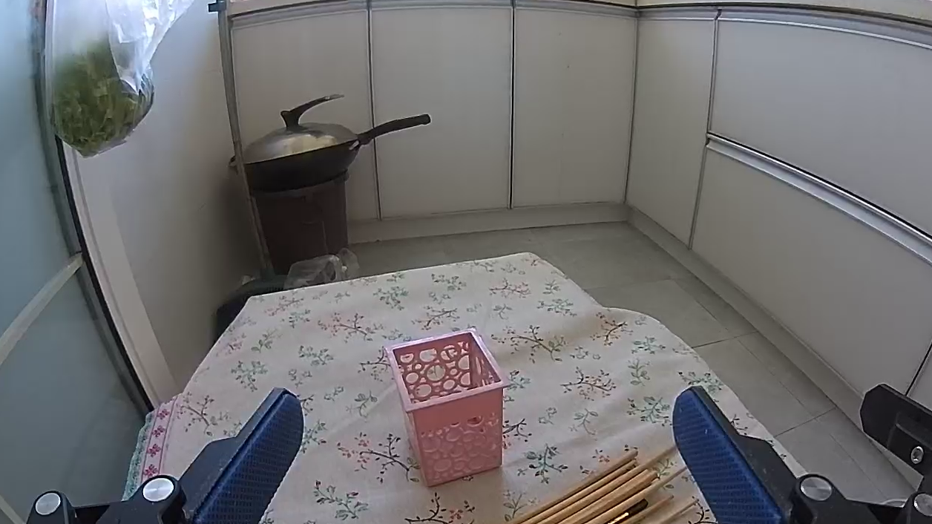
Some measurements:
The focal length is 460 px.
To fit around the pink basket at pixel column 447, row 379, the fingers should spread 71 millimetres.
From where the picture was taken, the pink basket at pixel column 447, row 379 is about 386 millimetres away.
